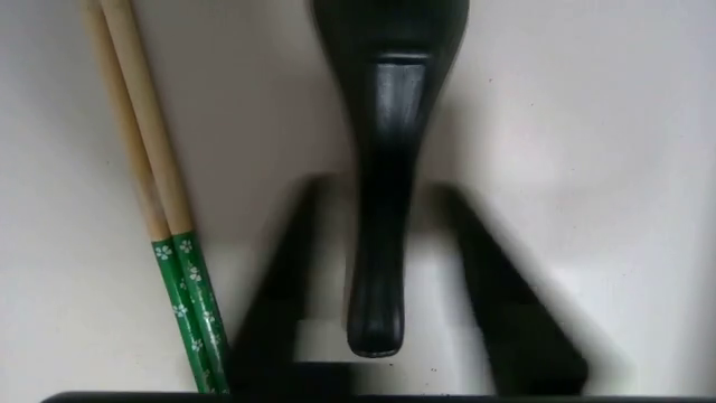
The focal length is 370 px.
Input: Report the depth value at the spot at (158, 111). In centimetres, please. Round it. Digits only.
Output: 14
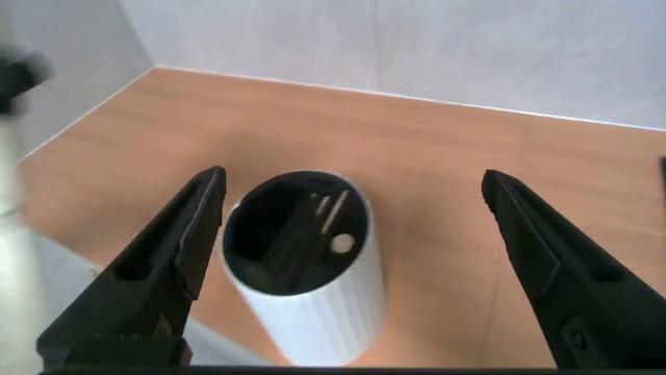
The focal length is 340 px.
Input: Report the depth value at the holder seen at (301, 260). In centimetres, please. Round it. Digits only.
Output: 30
